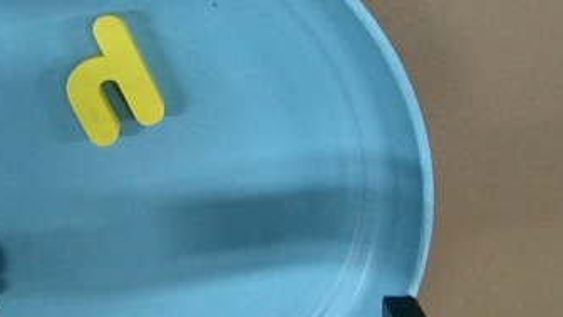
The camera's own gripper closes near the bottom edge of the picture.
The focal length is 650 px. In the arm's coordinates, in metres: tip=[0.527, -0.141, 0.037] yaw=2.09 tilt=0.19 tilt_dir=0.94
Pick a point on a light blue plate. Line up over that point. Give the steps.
Light blue plate: pixel (263, 170)
Going straight down, the gripper lands at: (188, 225)
Gap right in the image ~ 0.023 m
Gap up in the image ~ 0.018 m
Image right, in the arm's axes = (cos(yaw), sin(yaw)) = (cos(2.09), sin(2.09)) = (-0.496, 0.868)
Image up, in the arm's axes = (-sin(yaw), cos(yaw)) = (-0.868, -0.496)
Move = gap right * image right + gap up * image up = 0.023 * (-0.496, 0.868) + 0.018 * (-0.868, -0.496) = (-0.027, 0.011) m
New position = tip + move = (0.527, -0.141) + (-0.027, 0.011) = (0.500, -0.130) m
Distance to move = sqrt((-0.027)**2 + 0.011**2) = 0.029 m
Lined up before moving (within 0.02 m)? 0.029 >= 0.02, so no
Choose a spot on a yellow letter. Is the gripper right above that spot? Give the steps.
Yellow letter: pixel (114, 79)
Going straight down, the gripper lands at: (188, 225)
Gap right in the image ~ -0.020 m
Gap up in the image ~ 0.050 m
Image right, in the arm's axes = (cos(yaw), sin(yaw)) = (cos(2.09), sin(2.09)) = (-0.496, 0.868)
Image up, in the arm's axes = (-sin(yaw), cos(yaw)) = (-0.868, -0.496)
Move = gap right * image right + gap up * image up = -0.020 * (-0.496, 0.868) + 0.050 * (-0.868, -0.496) = (-0.033, -0.042) m
New position = tip + move = (0.527, -0.141) + (-0.033, -0.042) = (0.494, -0.183) m
Distance to move = sqrt((-0.033)**2 + (-0.042)**2) = 0.053 m
Lined up (within 0.02 m)? 0.053 >= 0.02, so no
